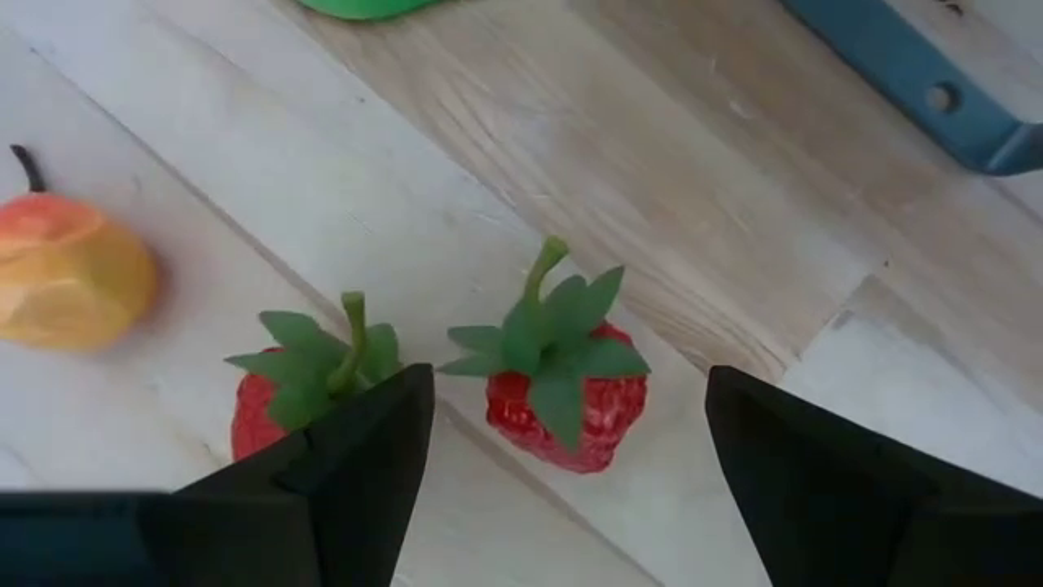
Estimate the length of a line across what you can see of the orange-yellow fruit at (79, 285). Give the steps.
True size: about 3.0 cm
Opposite edges: (79, 201), (79, 351)
Apparent size = 351 - 201 = 150 px
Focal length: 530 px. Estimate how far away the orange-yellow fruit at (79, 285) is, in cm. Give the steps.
Depth = focal length * true size / apparent size = 530 * 3.0 / 150 = 10.6 cm
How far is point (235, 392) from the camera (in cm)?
12.3
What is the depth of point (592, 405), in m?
0.09
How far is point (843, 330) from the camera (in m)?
0.12
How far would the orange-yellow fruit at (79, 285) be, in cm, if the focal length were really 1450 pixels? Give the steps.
Depth = focal length * true size / apparent size = 1450 * 3.0 / 150 = 29.0 cm
